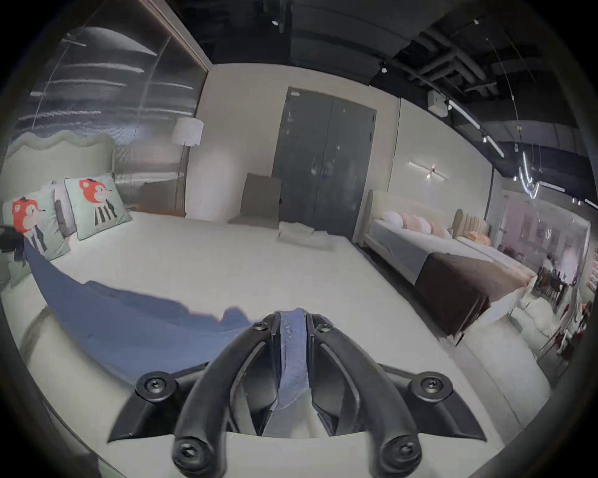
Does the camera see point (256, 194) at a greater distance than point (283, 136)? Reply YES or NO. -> NO
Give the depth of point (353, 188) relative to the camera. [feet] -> ~8.7ft
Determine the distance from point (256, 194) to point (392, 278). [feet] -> ~5.7ft
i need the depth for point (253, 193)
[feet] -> ~5.6ft
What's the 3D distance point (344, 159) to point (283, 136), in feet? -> ~3.2ft
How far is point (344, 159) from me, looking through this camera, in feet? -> ~8.1ft
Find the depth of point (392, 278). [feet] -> ~6.0ft
